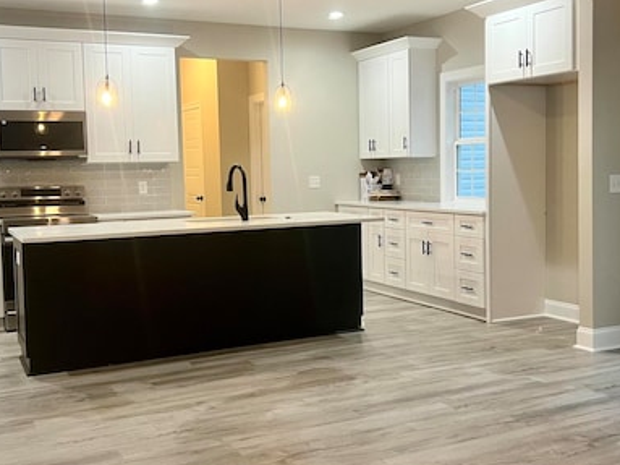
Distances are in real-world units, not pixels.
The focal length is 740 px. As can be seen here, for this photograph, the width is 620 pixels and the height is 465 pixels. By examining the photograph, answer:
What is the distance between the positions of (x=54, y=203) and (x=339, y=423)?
4.02 metres

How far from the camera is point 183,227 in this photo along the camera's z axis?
4.97 m

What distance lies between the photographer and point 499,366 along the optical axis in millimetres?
4656

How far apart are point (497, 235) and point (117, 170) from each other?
11.6 feet

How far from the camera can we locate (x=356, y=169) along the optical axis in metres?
8.04

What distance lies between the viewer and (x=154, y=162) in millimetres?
6980

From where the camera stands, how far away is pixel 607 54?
4.88 metres

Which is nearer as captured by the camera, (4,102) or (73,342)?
(73,342)

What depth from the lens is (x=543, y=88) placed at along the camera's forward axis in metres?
6.07

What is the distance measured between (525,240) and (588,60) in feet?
5.58

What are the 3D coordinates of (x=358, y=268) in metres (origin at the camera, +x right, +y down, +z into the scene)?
(0.37, 0.27, 5.65)

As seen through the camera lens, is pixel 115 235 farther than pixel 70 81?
No

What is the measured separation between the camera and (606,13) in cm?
484

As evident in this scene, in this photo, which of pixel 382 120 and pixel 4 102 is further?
pixel 382 120

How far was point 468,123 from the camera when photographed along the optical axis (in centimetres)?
704

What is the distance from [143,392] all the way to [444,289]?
301cm

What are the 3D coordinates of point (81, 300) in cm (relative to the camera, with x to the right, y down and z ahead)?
(-146, 43, 476)

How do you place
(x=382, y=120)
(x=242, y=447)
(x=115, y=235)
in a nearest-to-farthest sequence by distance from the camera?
(x=242, y=447) < (x=115, y=235) < (x=382, y=120)

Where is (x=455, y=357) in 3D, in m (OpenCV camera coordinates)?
(0.97, 0.82, 4.92)

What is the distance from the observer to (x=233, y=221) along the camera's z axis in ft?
17.6

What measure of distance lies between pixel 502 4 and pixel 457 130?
5.40ft

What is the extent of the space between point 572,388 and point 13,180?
16.2 ft

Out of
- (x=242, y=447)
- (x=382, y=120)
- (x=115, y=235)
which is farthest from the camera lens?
(x=382, y=120)
